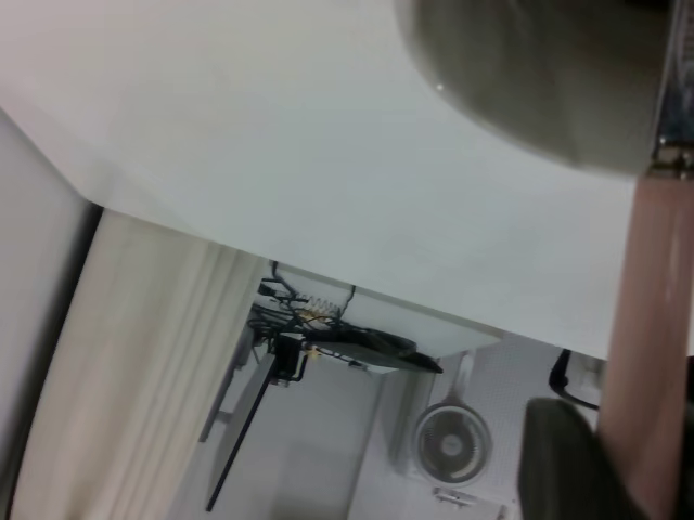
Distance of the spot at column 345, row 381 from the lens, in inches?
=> It's 102 inches away.
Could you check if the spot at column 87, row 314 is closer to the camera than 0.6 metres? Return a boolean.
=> false
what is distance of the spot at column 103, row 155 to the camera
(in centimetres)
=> Maybe 50 centimetres.
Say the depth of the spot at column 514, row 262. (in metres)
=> 0.47 metres, roughly.
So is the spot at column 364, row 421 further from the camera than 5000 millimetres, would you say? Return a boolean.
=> false
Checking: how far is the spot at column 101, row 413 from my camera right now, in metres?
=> About 0.72 metres.
